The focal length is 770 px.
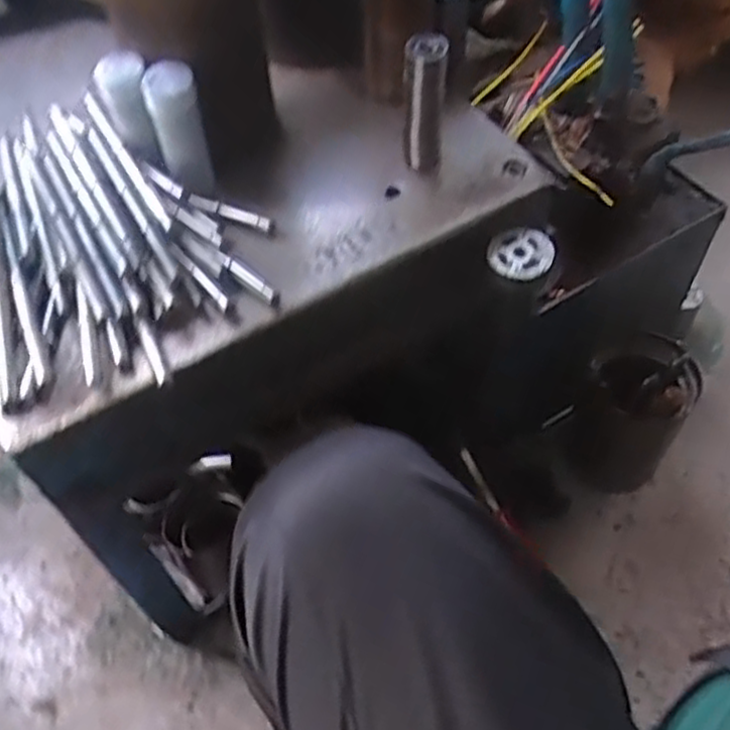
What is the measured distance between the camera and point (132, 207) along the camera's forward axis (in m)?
0.57

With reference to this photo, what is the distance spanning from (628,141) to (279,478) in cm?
53.8

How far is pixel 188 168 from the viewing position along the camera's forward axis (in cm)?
59.6

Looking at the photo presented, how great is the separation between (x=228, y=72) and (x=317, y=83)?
5.20 inches

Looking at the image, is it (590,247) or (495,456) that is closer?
(590,247)

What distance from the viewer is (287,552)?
0.40 meters

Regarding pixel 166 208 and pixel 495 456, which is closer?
pixel 166 208

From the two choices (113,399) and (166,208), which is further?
(166,208)

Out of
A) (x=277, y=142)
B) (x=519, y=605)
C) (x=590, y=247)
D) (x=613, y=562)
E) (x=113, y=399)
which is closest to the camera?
(x=519, y=605)

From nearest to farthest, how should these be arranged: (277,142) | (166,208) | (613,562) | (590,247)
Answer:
(166,208) < (277,142) < (590,247) < (613,562)

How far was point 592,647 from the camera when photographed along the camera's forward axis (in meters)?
0.44

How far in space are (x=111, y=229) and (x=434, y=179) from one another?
260mm

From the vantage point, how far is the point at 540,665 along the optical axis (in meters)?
0.38

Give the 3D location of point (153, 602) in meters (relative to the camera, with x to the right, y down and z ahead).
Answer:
(-0.201, 0.226, 0.730)

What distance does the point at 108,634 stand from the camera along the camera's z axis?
34.11 inches

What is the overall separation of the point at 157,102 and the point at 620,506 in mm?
697

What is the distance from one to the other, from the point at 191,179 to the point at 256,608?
1.134 feet

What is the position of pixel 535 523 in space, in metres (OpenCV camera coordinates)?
(0.202, 0.188, 0.907)

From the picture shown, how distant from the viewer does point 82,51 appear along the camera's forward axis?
71.6 centimetres

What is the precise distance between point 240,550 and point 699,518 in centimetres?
67.5

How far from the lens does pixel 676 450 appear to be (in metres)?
0.95

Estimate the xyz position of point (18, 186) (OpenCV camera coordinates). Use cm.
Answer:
(-26.6, -13.8, 58.8)

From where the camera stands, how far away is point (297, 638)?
0.39m
